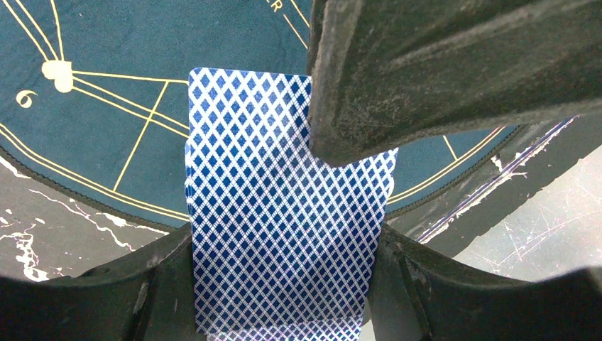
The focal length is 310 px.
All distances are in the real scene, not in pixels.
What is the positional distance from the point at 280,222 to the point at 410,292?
4.3 cm

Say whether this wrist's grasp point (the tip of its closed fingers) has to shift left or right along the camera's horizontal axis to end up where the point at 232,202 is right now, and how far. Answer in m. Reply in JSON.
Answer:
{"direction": "left", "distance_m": 0.017}

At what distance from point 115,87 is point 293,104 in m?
0.20

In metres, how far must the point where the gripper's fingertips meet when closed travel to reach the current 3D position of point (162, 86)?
0.15

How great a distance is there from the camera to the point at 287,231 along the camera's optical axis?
10.1cm

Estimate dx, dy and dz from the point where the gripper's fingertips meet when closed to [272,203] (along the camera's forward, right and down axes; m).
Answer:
(-0.052, -0.005, -0.008)

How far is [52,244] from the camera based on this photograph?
0.28 meters

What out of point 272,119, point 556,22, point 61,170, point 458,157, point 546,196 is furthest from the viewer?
point 546,196

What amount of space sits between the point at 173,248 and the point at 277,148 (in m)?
0.04

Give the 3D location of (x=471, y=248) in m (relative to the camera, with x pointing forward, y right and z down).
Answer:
(0.360, 0.208, 0.088)

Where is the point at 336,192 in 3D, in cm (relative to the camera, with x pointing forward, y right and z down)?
(10.0, 1.3, 0.6)

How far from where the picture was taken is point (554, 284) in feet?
0.13

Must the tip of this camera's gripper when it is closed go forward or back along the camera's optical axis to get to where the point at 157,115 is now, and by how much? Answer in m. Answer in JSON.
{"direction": "forward", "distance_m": 0.091}

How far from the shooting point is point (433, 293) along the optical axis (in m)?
0.07

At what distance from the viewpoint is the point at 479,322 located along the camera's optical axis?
5.4 centimetres

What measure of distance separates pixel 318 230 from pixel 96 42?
21.3 centimetres

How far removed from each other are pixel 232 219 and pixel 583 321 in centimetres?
8.2

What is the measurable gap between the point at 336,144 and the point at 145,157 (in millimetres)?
225

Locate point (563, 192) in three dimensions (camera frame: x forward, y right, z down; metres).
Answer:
(0.341, 0.301, 0.022)

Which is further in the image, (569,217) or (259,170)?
(569,217)

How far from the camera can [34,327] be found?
1.68 inches

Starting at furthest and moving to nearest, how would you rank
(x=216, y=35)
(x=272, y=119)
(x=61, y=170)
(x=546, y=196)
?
(x=546, y=196) → (x=61, y=170) → (x=216, y=35) → (x=272, y=119)

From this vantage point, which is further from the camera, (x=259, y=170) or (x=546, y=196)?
(x=546, y=196)

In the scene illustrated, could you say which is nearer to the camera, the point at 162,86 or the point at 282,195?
the point at 282,195

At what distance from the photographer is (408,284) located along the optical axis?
7.8cm

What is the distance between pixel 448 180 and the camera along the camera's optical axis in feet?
1.01

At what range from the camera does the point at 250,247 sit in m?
0.10
